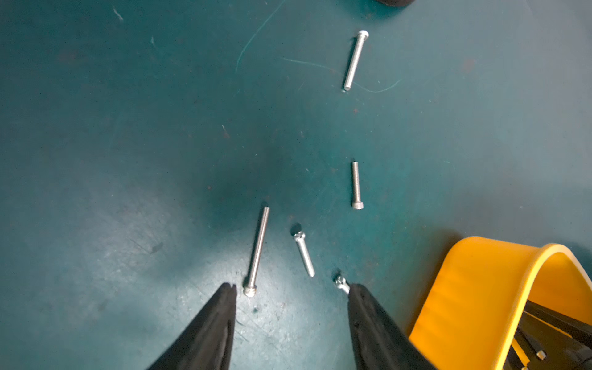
In the plane perpendicular to the gripper's axis, the tool must move to align with the screw at x=362, y=35 by 0.05 m right and 0.11 m up.
The screw at x=362, y=35 lies at roughly 0.16 m from the camera.
